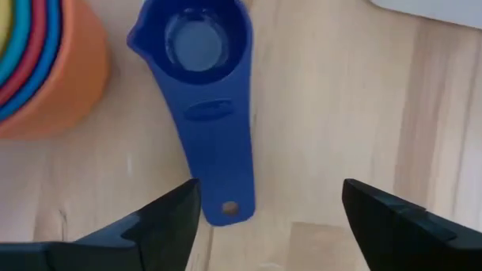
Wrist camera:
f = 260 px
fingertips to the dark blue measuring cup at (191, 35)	9.2 cm
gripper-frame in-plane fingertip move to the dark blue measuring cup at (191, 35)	left 4.3 cm / up 6.2 cm
